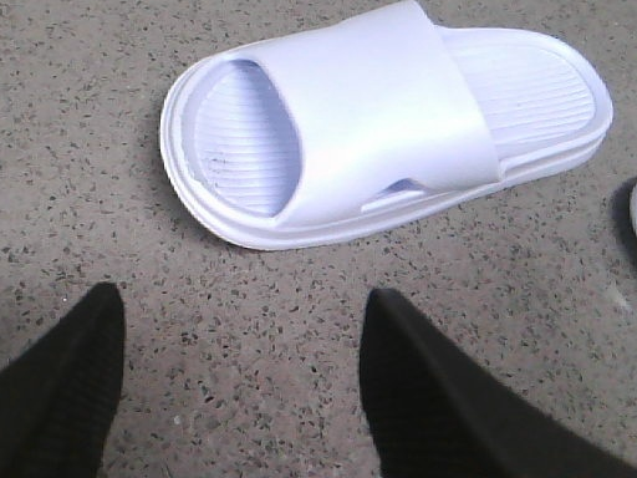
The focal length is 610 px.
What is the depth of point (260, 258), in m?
0.25
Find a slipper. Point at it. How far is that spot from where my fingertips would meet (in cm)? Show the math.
Where the fingertips would meet: at (247, 329), depth ~ 11.6 cm
Slipper: at (341, 132), depth ~ 23.2 cm
Forward = object depth - fingertip depth = 23.2 - 11.6 = 11.6 cm
Right of the fingertips ~ 3.5 cm
Down from the fingertips ~ -4.1 cm
Total distance = sqrt(forward**2 + right**2 + down**2) = sqrt(11.6**2 + 3.5**2 + (-4.1)**2) = 12.8 cm
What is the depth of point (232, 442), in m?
0.22
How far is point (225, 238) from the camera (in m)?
0.23
